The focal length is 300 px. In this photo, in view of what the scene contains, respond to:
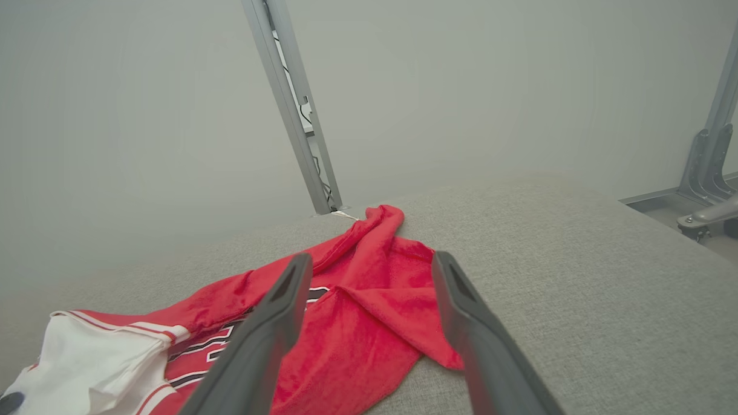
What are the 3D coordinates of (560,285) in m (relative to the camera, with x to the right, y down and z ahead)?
(0.145, 0.059, 0.220)

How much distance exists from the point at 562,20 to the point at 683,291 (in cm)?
61.4

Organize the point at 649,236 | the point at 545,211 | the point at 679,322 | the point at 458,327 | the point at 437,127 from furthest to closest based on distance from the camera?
the point at 437,127 → the point at 545,211 → the point at 649,236 → the point at 679,322 → the point at 458,327

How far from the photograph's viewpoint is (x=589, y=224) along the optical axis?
0.287 meters

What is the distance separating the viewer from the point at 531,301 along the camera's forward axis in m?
0.211

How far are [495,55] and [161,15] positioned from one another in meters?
0.632

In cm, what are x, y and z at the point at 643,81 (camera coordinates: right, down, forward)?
(61.2, -28.2, 66.8)

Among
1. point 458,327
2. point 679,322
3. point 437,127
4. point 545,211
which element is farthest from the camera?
point 437,127

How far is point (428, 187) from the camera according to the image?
0.735m

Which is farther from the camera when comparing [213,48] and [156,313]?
[213,48]

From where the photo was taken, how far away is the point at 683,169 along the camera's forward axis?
0.767 meters

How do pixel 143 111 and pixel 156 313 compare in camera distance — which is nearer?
pixel 156 313

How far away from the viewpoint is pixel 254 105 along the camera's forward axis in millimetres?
627

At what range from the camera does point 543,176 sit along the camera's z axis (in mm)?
418

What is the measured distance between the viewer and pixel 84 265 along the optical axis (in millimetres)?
707

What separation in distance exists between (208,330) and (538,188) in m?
0.394

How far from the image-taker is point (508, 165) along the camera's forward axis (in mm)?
725

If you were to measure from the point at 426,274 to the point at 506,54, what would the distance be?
1.891 feet

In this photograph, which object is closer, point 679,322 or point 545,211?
point 679,322

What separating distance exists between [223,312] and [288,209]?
493 mm

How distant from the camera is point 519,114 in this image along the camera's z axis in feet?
2.223

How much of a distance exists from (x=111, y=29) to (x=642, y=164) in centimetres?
120.0

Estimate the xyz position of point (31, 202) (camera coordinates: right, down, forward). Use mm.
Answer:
(-754, -12, 635)
